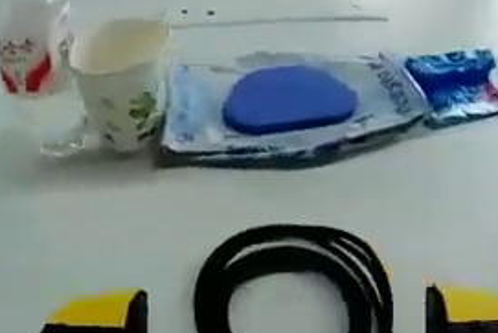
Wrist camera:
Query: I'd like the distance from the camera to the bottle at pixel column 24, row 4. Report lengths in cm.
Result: 18.0 centimeters
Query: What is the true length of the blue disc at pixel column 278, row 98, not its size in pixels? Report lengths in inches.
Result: 4.2 inches
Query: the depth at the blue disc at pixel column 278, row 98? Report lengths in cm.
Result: 31.2 centimeters
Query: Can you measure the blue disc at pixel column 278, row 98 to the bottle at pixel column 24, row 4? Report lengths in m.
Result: 0.202 meters
